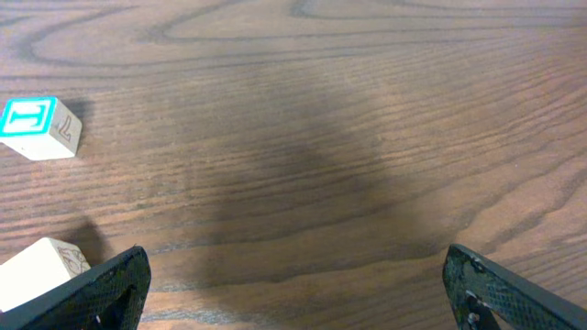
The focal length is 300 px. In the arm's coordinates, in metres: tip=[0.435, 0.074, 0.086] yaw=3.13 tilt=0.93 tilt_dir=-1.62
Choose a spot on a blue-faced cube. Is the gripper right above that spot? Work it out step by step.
Blue-faced cube: at (37, 128)
Going straight down, the gripper lands at: (284, 297)
Error right in the image ≈ -0.155 m
Error up in the image ≈ 0.091 m
Image right, in the arm's axes = (cos(yaw), sin(yaw)) = (cos(3.13), sin(3.13)) = (-1.000, 0.012)
Image up, in the arm's axes = (-sin(yaw), cos(yaw)) = (-0.012, -1.000)
Move = error right · image right + error up · image up = -0.155 · (-1.000, 0.012) + 0.091 · (-0.012, -1.000) = (0.154, -0.093) m
Target = tip + move = (0.435, 0.074) + (0.154, -0.093) = (0.589, -0.019) m
Distance to move = √(0.154² + (-0.093)²) = 0.180 m
Lined up (within 0.02 m)? 0.180 ≥ 0.02, so no
